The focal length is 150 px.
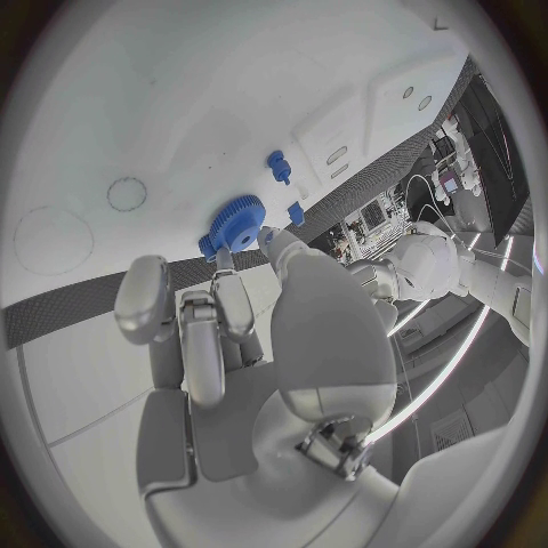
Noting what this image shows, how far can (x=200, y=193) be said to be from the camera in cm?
9.9

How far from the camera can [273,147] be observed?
3.80 inches

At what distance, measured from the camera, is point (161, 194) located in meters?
0.078

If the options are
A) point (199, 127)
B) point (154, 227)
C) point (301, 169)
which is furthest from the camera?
point (301, 169)

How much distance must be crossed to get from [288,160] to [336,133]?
47 mm

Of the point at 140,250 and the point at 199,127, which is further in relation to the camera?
the point at 140,250

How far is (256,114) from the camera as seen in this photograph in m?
0.067

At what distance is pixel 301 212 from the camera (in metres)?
0.206

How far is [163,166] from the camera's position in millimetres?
63

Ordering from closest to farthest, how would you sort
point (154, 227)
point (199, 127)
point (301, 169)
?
point (199, 127) < point (154, 227) < point (301, 169)

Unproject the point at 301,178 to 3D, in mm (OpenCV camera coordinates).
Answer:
(36, -83, 153)

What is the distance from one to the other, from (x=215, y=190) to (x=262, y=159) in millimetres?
39

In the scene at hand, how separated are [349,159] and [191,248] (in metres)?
0.203

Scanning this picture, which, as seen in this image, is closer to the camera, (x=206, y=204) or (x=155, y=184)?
(x=155, y=184)

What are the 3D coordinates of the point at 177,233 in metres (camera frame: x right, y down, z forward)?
(-0.080, -0.029, 0.121)

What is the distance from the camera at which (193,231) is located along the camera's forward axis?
0.134 m

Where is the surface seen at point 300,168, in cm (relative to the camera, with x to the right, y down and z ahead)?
(3.1, -8.2, 13.4)

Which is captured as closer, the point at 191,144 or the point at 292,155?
the point at 191,144

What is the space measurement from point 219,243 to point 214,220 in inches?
0.72

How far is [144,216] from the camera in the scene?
81mm

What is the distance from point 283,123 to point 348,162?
0.399 feet

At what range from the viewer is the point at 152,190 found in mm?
70

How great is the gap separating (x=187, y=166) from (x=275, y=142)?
6.0cm
